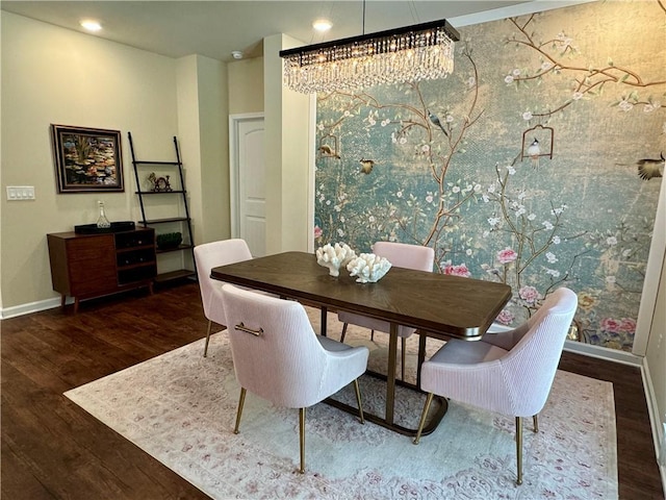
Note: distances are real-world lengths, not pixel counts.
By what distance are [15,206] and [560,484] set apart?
462 cm

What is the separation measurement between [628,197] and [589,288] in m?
0.72

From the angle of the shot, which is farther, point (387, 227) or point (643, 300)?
point (387, 227)

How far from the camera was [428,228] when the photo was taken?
3.70 meters

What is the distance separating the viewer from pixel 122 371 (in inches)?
107

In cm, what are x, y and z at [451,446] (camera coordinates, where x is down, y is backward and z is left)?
(102, -203, -61)

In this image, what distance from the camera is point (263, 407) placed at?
232 cm

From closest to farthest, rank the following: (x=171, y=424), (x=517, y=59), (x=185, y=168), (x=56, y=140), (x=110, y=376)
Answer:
(x=171, y=424) < (x=110, y=376) < (x=517, y=59) < (x=56, y=140) < (x=185, y=168)

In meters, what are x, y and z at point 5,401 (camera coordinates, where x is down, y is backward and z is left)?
(0.90, -2.32, 1.95)

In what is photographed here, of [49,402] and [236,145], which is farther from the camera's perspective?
[236,145]

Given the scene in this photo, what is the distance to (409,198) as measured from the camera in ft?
12.3

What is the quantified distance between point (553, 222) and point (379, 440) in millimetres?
2209

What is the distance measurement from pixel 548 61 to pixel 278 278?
104 inches

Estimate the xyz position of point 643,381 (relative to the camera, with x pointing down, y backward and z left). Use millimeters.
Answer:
(916, -2709, -2161)

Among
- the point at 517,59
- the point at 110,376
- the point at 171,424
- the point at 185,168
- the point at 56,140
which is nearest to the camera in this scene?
the point at 171,424

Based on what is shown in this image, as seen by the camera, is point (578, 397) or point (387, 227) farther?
point (387, 227)

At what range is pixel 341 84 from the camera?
2.63 meters

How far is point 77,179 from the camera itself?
3988 millimetres

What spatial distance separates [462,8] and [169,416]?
364 centimetres

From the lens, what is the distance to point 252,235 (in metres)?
5.16

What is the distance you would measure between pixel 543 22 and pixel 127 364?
4.03 meters

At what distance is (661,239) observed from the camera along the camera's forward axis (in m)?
2.72

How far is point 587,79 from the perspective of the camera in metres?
2.88
